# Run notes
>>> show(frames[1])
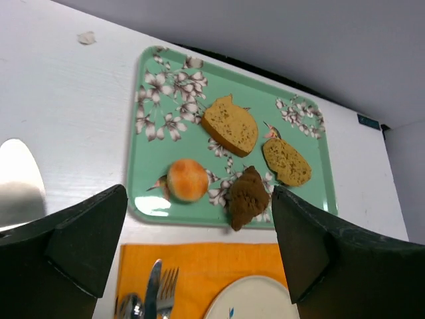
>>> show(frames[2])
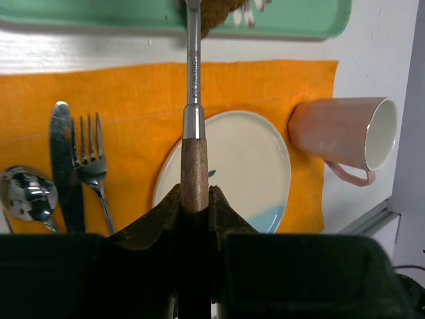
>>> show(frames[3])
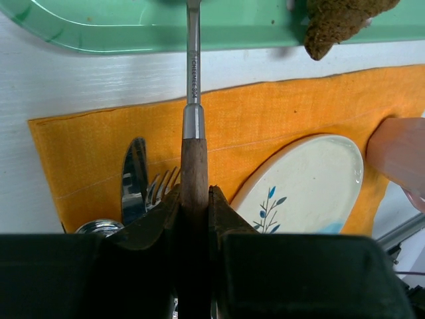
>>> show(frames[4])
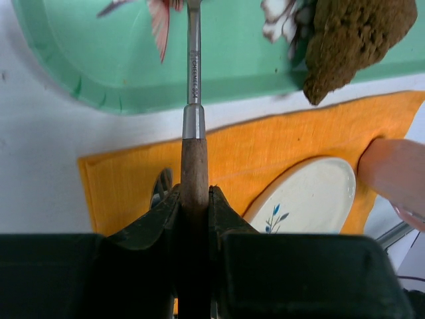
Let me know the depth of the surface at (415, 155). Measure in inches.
The range from the camera to the surface at (415, 155) is 11 inches.
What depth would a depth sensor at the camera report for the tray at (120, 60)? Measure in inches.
Looking through the camera, the tray at (120, 60) is about 5 inches away.
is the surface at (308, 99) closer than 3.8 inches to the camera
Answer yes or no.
no
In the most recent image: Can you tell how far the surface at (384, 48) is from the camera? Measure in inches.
The distance from the camera to the surface at (384, 48) is 7 inches.
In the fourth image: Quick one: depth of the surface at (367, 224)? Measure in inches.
The camera sees the surface at (367, 224) at a depth of 19 inches.
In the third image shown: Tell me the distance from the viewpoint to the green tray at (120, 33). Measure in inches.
The estimated depth of the green tray at (120, 33) from the camera is 5 inches.
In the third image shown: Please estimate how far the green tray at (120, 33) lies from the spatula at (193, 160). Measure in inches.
The distance of the green tray at (120, 33) from the spatula at (193, 160) is about 3 inches.
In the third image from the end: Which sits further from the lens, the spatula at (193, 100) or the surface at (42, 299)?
Comparing the spatula at (193, 100) and the surface at (42, 299), the more distant object is the spatula at (193, 100).
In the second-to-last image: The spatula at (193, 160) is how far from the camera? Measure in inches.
The spatula at (193, 160) is at a depth of 4 inches.
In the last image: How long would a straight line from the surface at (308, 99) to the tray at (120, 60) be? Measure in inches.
The segment joining the surface at (308, 99) and the tray at (120, 60) has a length of 5 inches.
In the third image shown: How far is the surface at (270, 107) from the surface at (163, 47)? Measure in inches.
Measured point to point, the surface at (270, 107) and the surface at (163, 47) are 4 inches apart.
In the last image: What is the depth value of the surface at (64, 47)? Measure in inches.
The camera sees the surface at (64, 47) at a depth of 5 inches.
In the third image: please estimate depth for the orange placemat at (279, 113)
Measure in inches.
The range from the camera to the orange placemat at (279, 113) is 8 inches.
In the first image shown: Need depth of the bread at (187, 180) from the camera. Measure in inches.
The bread at (187, 180) appears at a camera distance of 15 inches.
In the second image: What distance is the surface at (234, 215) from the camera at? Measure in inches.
The camera sees the surface at (234, 215) at a depth of 4 inches.
